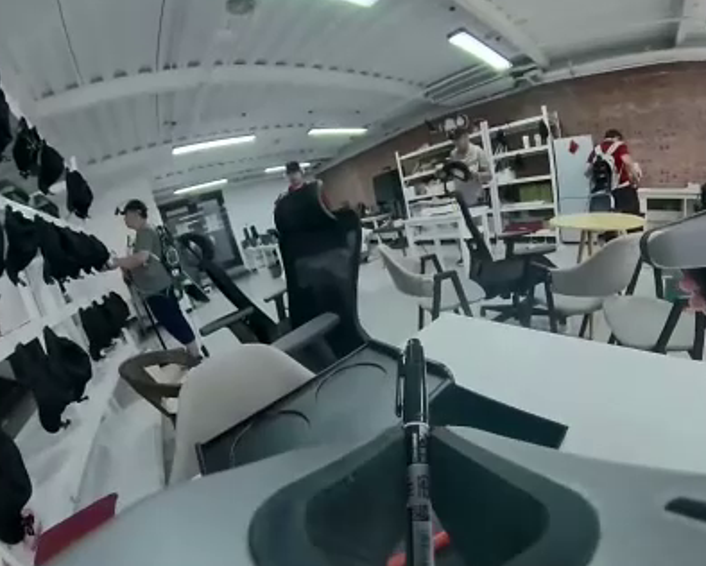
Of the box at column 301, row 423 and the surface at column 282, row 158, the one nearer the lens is the box at column 301, row 423.
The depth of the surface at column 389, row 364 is thirty centimetres.
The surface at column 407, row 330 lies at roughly two hundred twenty-one centimetres from the camera.
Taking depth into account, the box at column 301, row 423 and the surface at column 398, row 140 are five hundred fifty-five centimetres apart.
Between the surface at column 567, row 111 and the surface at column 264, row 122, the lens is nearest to the surface at column 567, row 111.
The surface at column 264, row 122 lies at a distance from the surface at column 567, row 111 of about four hundred sixty-five centimetres.
